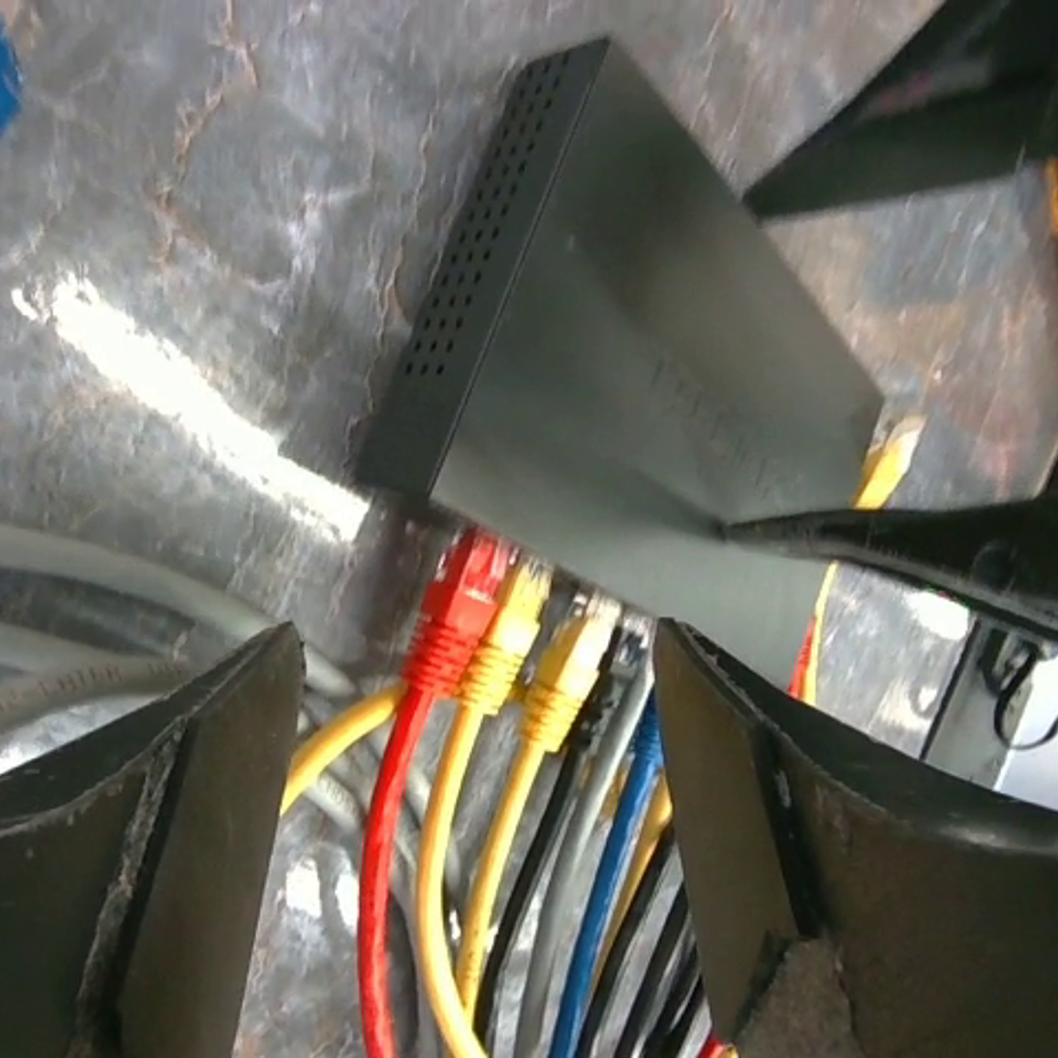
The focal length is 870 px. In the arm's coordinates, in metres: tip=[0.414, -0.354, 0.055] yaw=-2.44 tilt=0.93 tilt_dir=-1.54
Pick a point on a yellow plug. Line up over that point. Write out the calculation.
Yellow plug: pixel (567, 671)
Spot straight below the gripper: (345, 590)
Error right in the picture ≈ 0.050 m
Error up in the picture ≈ -0.025 m
Picture right, in the arm's axes = (cos(yaw), sin(yaw)) = (cos(-2.44), sin(-2.44)) = (-0.764, -0.645)
Picture up, in the arm's axes = (-sin(yaw), cos(yaw)) = (0.645, -0.764)
Move = error right × picture right + error up × picture up = 0.050 × (-0.764, -0.645) + (-0.025) × (0.645, -0.764) = (-0.054, -0.013) m
Goal = tip + move = (0.414, -0.354) + (-0.054, -0.013) = (0.360, -0.367) m
Length of the move = √((-0.054)² + (-0.013)²) = 0.056 m
Lined up before moving (within 0.02 m)? 0.056 ≥ 0.02, so no
